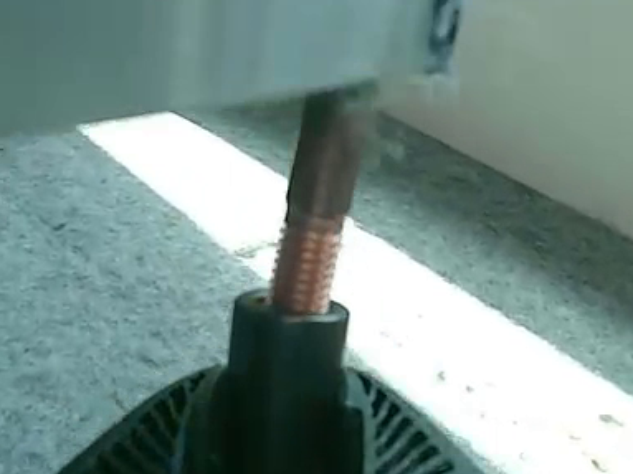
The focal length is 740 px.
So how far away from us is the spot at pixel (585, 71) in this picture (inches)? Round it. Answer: ~19 inches
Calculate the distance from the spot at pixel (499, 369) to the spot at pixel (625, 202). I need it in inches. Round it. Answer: ~8 inches
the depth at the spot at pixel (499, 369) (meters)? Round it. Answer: ~0.34 meters
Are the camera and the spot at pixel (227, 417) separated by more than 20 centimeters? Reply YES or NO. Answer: NO
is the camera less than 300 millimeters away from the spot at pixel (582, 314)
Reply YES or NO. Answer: NO
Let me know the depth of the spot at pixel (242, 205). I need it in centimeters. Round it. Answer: ~42 centimeters
